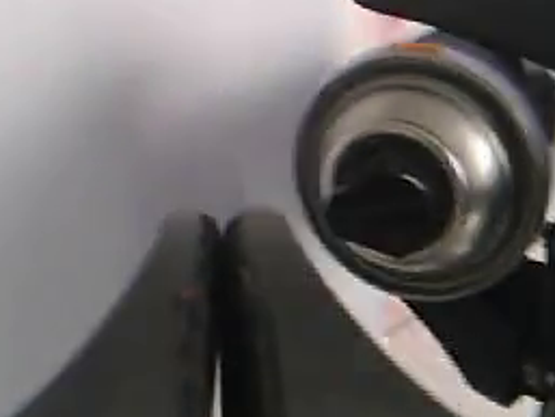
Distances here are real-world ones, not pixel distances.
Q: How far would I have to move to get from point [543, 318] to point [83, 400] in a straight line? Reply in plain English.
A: Looks like 21.3 cm.
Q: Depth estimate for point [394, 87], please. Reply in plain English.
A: I'd estimate 24.8 cm.
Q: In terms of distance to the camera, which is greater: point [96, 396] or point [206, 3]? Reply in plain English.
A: The farther one is point [206, 3].
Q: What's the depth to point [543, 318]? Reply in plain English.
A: It's 27.6 cm away.
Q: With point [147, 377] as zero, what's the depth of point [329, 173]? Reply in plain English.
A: Close to 17.2 cm.
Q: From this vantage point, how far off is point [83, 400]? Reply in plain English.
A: Somewhere near 7.9 cm.
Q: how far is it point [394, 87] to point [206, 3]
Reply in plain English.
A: About 9.7 cm, straight-line.
